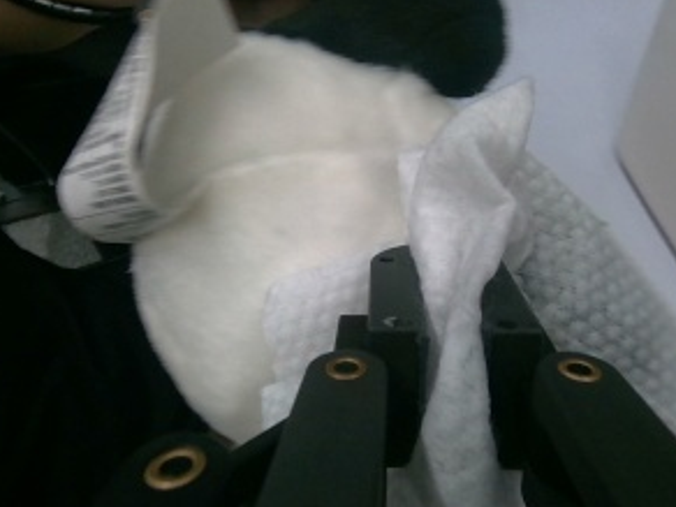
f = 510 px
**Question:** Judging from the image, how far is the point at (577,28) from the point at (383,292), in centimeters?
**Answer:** Best guess: 47.7 cm.

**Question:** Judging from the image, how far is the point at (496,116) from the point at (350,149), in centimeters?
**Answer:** Best guess: 5.8 cm.

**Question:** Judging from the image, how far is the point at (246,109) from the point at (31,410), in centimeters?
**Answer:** Best guess: 31.5 cm.

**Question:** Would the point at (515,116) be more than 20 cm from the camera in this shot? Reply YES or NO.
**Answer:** NO

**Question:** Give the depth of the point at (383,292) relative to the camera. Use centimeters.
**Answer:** Depth: 8.8 cm.

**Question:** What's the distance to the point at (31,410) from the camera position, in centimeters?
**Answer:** I'd say 36.7 cm.

